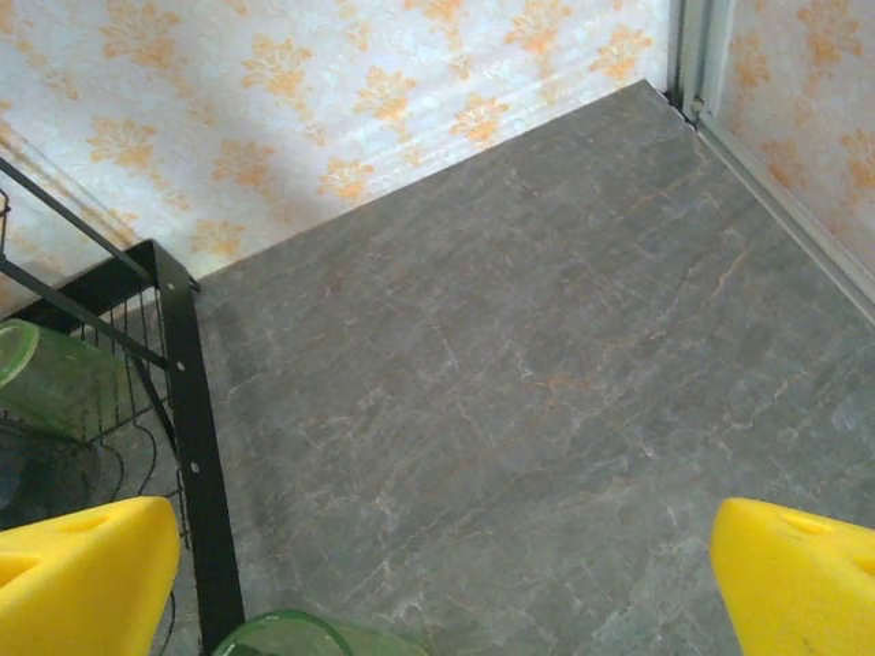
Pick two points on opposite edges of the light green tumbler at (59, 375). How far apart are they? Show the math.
Real size ≈ 7.8 cm
Edge pixels: (42, 427), (72, 337)
Apparent size = √((72 - 42)² + (427 - 337)²) = 95 px
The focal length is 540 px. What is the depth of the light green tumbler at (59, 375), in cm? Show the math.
Depth = focal length · real size / apparent size = 540 · 7.8 / 95 = 44.3 cm
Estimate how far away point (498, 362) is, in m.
0.41
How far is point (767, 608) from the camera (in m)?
0.08
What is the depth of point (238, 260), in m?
0.56
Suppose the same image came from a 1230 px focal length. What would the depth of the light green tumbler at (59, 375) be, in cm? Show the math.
Depth = focal length · real size / apparent size = 1230 · 7.8 / 95 = 101.0 cm
